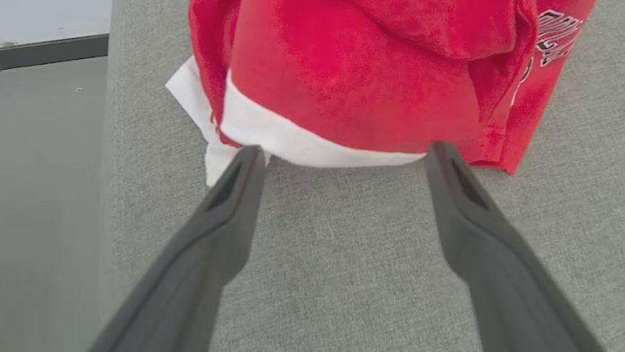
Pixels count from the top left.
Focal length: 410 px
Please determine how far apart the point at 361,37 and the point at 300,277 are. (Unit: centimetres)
I'd say 9.6 centimetres.

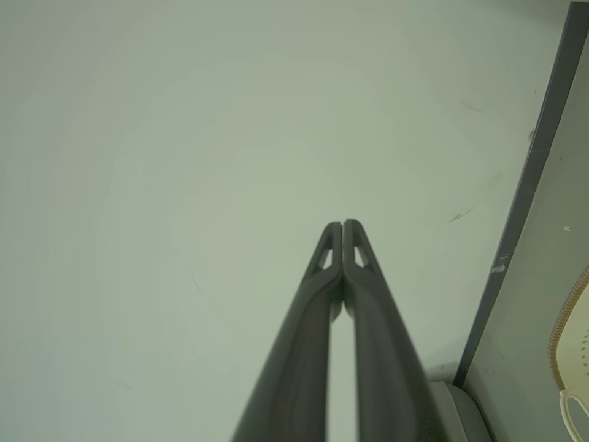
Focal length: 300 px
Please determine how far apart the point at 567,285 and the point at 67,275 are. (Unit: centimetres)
I'd say 101.2 centimetres.

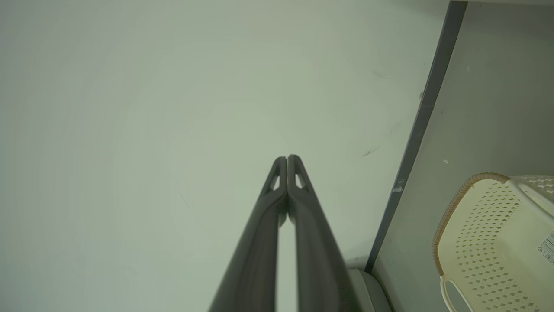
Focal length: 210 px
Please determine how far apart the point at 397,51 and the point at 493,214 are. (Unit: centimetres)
I'd say 40.9 centimetres.

